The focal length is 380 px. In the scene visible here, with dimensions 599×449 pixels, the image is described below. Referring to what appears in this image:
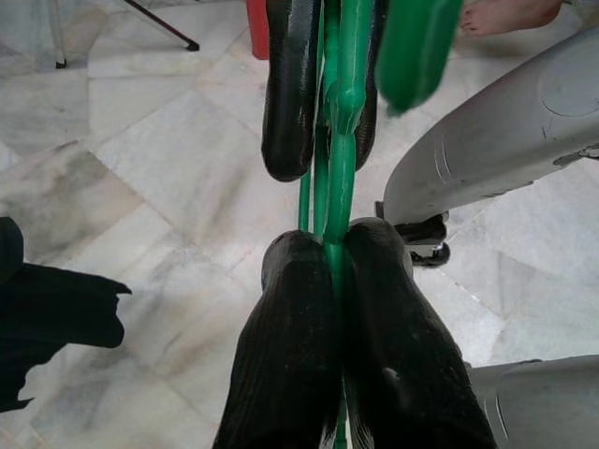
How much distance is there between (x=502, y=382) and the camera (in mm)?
317

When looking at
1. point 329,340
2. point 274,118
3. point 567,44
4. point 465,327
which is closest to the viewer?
point 329,340

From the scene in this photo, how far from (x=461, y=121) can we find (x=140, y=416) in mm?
904

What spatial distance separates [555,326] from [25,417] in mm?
1210

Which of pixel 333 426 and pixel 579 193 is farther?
pixel 579 193

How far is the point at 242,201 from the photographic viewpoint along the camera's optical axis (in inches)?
37.07

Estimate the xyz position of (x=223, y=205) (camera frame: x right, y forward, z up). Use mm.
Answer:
(-202, 946, 50)

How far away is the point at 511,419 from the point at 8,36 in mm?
1551

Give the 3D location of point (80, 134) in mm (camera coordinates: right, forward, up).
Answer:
(-619, 1044, 252)

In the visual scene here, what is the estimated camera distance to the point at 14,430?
0.89m

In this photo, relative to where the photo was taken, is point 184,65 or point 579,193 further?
point 184,65

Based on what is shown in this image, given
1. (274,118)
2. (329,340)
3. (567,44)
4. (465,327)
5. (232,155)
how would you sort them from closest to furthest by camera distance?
(329,340) → (274,118) → (567,44) → (465,327) → (232,155)

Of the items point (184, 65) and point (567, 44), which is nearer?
point (567, 44)

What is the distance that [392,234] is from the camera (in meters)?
0.09

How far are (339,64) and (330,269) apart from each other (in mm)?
41

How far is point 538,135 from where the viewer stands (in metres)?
0.27

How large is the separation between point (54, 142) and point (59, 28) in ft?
1.22

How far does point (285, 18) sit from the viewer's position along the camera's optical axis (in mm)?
91

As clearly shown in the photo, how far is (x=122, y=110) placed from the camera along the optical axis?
104.5 centimetres

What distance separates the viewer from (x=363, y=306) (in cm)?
6.7

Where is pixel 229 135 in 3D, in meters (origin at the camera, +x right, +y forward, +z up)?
(-0.195, 0.989, 0.234)

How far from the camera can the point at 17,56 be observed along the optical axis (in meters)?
1.14

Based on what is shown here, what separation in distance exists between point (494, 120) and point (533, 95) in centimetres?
3.2
